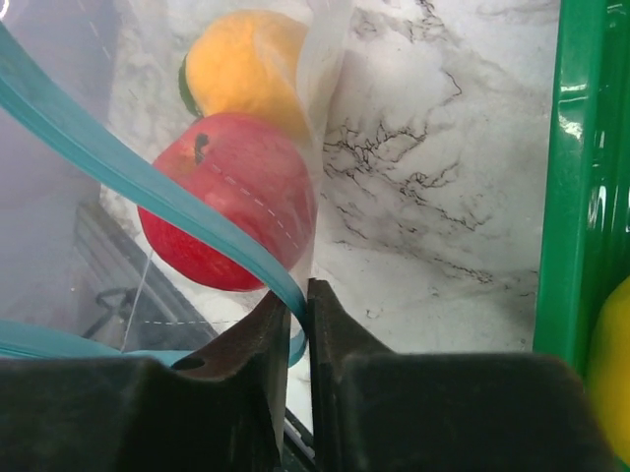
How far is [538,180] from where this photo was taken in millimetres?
175

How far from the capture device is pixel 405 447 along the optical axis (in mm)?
28

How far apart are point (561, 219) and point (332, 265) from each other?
0.514 ft

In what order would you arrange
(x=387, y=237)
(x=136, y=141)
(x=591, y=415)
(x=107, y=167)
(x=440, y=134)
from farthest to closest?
(x=136, y=141), (x=387, y=237), (x=440, y=134), (x=107, y=167), (x=591, y=415)

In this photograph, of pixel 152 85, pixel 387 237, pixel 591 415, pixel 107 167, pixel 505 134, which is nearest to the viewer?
pixel 591 415

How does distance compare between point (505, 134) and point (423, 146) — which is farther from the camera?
point (423, 146)

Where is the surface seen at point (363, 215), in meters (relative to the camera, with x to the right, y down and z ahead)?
(0.028, -0.014, 0.238)

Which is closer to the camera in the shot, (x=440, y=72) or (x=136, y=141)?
(x=440, y=72)

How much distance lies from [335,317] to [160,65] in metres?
0.37

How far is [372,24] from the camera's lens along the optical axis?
22.2 centimetres

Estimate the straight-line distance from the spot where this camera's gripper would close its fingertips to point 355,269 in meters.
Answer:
0.10

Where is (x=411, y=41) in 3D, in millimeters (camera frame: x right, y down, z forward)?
(51, -107, 208)

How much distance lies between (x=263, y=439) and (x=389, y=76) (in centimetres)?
20.0

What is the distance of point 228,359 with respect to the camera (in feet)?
0.25

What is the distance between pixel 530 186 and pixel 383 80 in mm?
100

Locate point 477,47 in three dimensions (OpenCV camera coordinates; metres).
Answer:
(0.078, -0.093, 0.186)

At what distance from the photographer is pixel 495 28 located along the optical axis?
0.592 feet

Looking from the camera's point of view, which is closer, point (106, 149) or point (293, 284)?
point (106, 149)

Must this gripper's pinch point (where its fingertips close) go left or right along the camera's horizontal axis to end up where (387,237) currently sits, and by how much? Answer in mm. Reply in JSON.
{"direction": "right", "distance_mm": 47}

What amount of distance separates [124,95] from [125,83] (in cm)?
1.4

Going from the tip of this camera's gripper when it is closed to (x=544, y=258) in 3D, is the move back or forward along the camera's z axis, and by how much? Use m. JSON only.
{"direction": "back", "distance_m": 0.028}

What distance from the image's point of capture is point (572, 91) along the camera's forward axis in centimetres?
11.2

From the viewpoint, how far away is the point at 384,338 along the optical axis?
0.776ft

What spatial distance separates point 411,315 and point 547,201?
119 millimetres

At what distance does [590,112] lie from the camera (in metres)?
0.11

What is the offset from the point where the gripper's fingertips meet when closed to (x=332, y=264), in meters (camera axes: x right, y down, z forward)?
(0.015, -0.003, 0.108)

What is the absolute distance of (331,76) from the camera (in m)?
0.24
